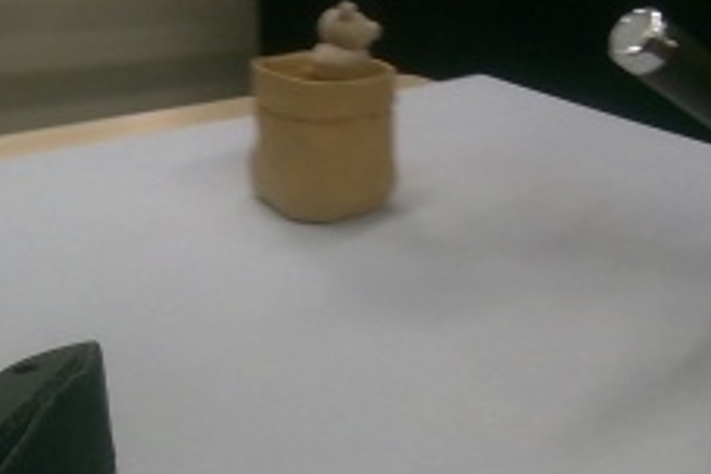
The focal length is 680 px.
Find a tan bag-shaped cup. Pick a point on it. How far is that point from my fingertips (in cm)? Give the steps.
Where the fingertips would meet: at (401, 373), depth ≈ 11.4 cm
Tan bag-shaped cup: at (322, 154), depth ≈ 35.0 cm
Forward = object depth - fingertip depth = 35.0 - 11.4 = 23.6 cm
Right of the fingertips ≈ -2.1 cm
Down from the fingertips ≈ -9.7 cm
Straight-line distance = sqrt(forward^2 + right^2 + down^2) = sqrt(23.6^2 + (-2.1)^2 + (-9.7)^2) = 25.6 cm
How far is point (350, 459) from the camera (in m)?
0.228
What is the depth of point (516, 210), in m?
0.414
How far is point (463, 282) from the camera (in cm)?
33.6
